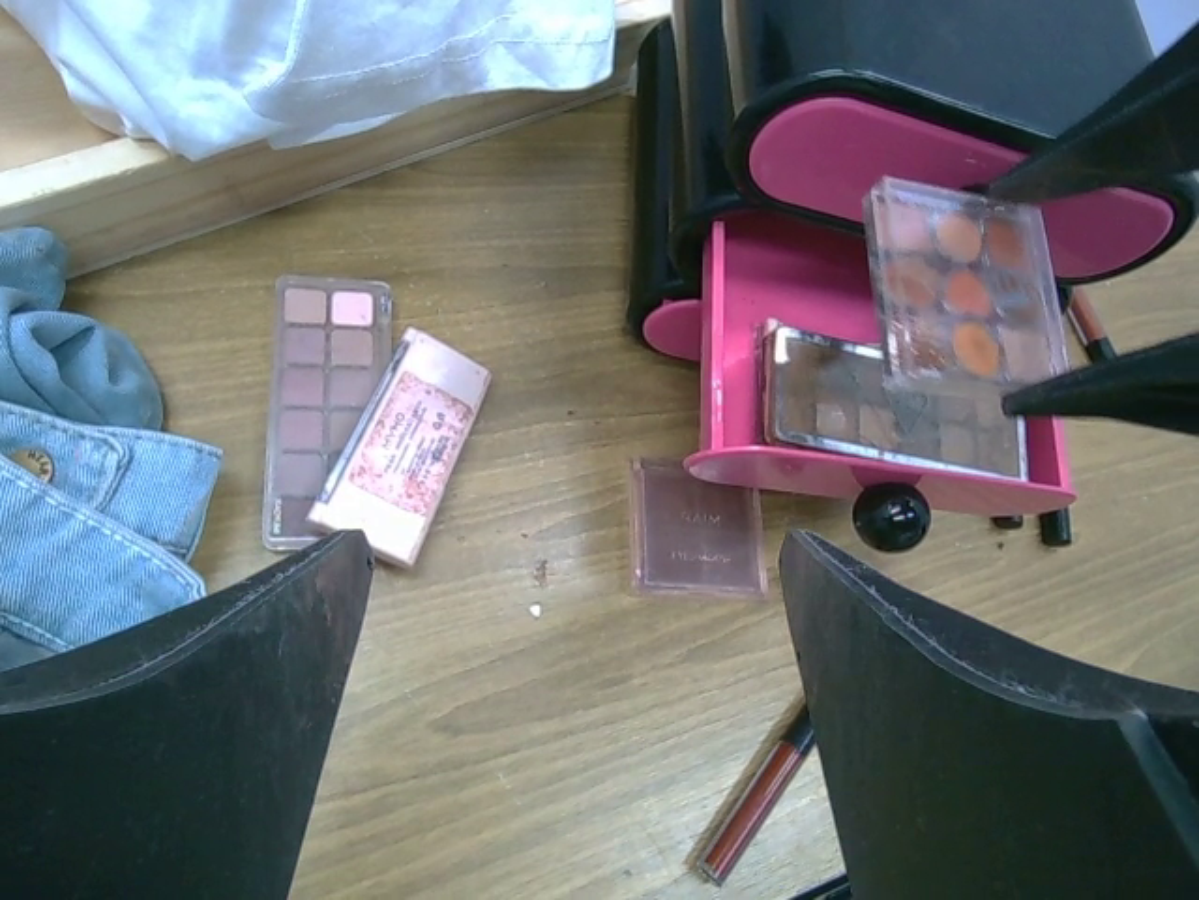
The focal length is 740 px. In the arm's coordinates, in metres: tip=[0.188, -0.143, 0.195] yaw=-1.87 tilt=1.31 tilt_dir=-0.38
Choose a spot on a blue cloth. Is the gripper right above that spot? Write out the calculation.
Blue cloth: at (68, 366)
Spot straight below the gripper: (463, 673)
Error right in the image ≈ -0.160 m
Error up in the image ≈ 0.100 m
Image right, in the arm's axes = (cos(yaw), sin(yaw)) = (cos(-1.87), sin(-1.87)) = (-0.295, -0.956)
Image up, in the arm's axes = (-sin(yaw), cos(yaw)) = (0.956, -0.295)
Move = error right × image right + error up × image up = -0.160 × (-0.295, -0.956) + 0.100 × (0.956, -0.295) = (0.143, 0.123) m
New position = tip + move = (0.188, -0.143) + (0.143, 0.123) = (0.331, -0.020) m
Distance to move = √(0.143² + 0.123²) = 0.189 m
Lined up (within 0.02 m)? 0.189 ≥ 0.02, so no
